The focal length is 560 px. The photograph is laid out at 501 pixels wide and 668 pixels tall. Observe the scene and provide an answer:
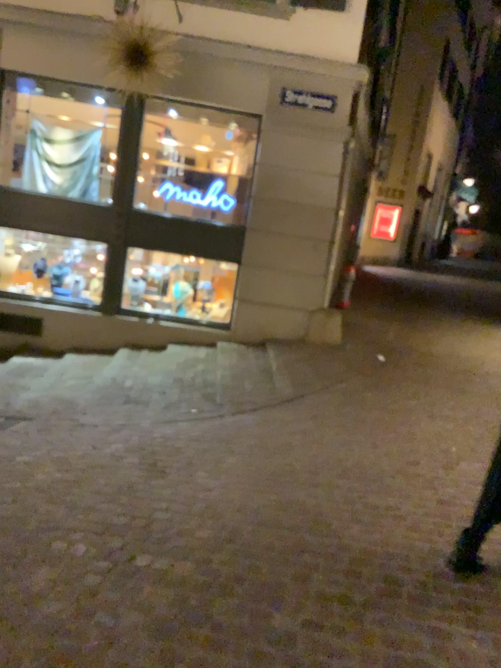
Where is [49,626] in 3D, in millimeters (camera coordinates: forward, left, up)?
(2023, 721, -1080)

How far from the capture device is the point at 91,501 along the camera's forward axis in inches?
121

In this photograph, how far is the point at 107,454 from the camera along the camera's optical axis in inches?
152

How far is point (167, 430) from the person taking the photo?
14.5 ft

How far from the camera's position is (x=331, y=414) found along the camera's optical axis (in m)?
4.88

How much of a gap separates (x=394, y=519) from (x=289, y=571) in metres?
0.80

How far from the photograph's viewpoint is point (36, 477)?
338cm

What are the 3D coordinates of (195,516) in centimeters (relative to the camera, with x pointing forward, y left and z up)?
(292, 28, -99)

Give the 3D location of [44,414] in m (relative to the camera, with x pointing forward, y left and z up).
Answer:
(4.80, 1.76, -0.75)

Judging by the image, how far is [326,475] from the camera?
3.57 meters

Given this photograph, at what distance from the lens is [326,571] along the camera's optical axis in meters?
2.44

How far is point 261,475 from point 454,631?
1624 mm

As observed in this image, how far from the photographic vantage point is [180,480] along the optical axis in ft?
11.2

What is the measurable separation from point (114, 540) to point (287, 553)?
811mm

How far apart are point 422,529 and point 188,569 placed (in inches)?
48.5

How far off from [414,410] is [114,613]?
3.51 m

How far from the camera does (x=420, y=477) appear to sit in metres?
3.55
